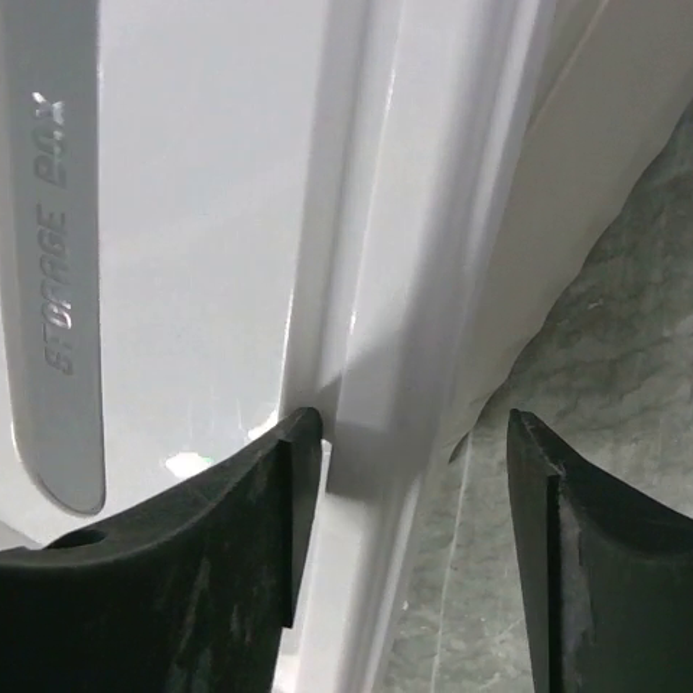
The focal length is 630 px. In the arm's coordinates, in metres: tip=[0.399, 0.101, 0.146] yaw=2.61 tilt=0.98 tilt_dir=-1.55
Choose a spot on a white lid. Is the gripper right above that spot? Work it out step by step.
White lid: at (178, 217)
Going straight down, the gripper lands at: (416, 422)
Gap right in the image ≈ -0.047 m
Gap up in the image ≈ 0.048 m
Image right, in the arm's axes = (cos(yaw), sin(yaw)) = (cos(2.61), sin(2.61)) = (-0.862, 0.507)
Image up, in the arm's axes = (-sin(yaw), cos(yaw)) = (-0.507, -0.862)
Move = gap right · image right + gap up · image up = -0.047 · (-0.862, 0.507) + 0.048 · (-0.507, -0.862) = (0.016, -0.065) m
Goal = tip + move = (0.399, 0.101) + (0.016, -0.065) = (0.415, 0.036) m
Distance to move = √(0.016² + (-0.065)²) = 0.067 m
Lined up (within 0.02 m)? 0.067 ≥ 0.02, so no
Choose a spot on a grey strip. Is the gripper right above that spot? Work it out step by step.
Grey strip: at (55, 231)
Going straight down, the gripper lands at: (416, 422)
Gap right in the image ≈ -0.087 m
Gap up in the image ≈ 0.047 m
Image right, in the arm's axes = (cos(yaw), sin(yaw)) = (cos(2.61), sin(2.61)) = (-0.862, 0.507)
Image up, in the arm's axes = (-sin(yaw), cos(yaw)) = (-0.507, -0.862)
Move = gap right · image right + gap up · image up = -0.087 · (-0.862, 0.507) + 0.047 · (-0.507, -0.862) = (0.051, -0.085) m
Goal = tip + move = (0.399, 0.101) + (0.051, -0.085) = (0.450, 0.016) m
Distance to move = √(0.051² + (-0.085)²) = 0.099 m
Lined up (within 0.02 m)? 0.099 ≥ 0.02, so no
